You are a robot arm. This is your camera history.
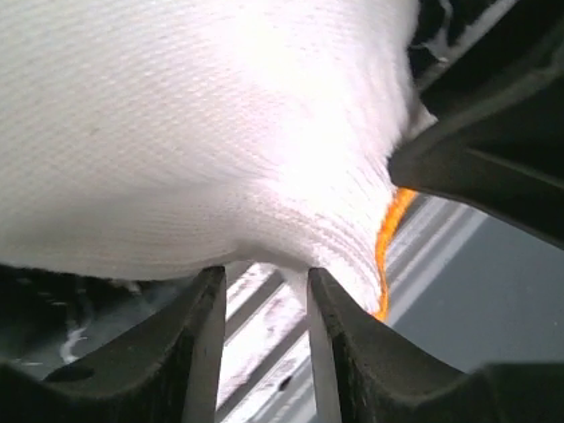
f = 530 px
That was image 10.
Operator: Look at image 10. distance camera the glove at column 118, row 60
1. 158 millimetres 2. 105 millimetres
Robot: 2.
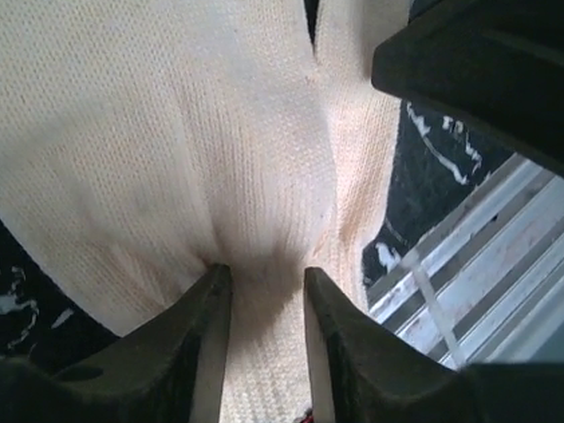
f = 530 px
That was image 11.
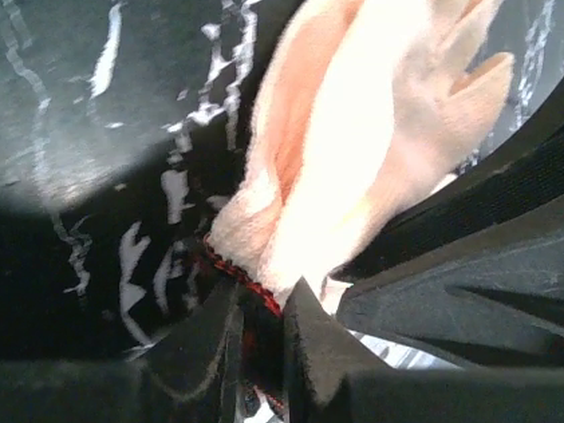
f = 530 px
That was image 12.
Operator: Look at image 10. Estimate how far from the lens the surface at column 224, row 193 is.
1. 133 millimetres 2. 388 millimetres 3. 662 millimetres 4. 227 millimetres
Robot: 1.
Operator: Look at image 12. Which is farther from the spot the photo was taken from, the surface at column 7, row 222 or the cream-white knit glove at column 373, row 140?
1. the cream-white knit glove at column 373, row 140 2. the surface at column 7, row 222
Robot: 1.
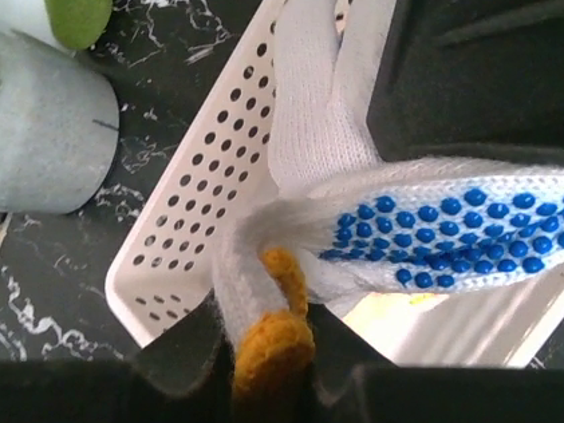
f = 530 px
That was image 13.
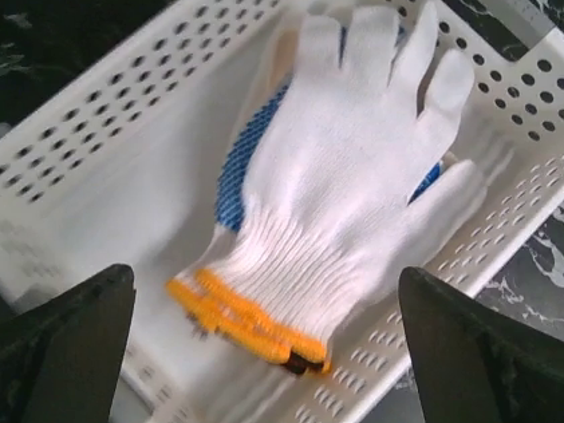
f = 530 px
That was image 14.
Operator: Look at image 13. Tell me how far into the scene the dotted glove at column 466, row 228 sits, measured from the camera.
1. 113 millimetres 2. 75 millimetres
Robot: 1.
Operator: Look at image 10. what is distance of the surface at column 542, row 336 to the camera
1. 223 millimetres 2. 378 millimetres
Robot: 2.
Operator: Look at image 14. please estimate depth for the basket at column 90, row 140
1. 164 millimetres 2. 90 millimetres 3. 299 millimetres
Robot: 3.
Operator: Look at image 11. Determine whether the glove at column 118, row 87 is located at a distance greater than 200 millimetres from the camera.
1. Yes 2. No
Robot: 2.
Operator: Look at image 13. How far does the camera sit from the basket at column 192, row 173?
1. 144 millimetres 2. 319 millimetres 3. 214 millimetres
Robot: 2.
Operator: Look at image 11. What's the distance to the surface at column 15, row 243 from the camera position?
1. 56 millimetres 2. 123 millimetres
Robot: 2.
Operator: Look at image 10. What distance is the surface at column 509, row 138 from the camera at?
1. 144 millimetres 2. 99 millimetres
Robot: 1.
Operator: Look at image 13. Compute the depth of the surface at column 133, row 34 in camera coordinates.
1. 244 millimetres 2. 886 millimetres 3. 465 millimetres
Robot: 3.
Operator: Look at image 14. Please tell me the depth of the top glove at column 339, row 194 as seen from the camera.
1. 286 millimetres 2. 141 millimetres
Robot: 1.
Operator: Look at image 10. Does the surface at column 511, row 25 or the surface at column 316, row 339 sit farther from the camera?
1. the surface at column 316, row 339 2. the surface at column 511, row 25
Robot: 2.
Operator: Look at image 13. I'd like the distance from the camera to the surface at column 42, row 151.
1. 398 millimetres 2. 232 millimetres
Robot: 1.
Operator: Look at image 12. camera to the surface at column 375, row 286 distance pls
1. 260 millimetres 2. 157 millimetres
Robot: 2.
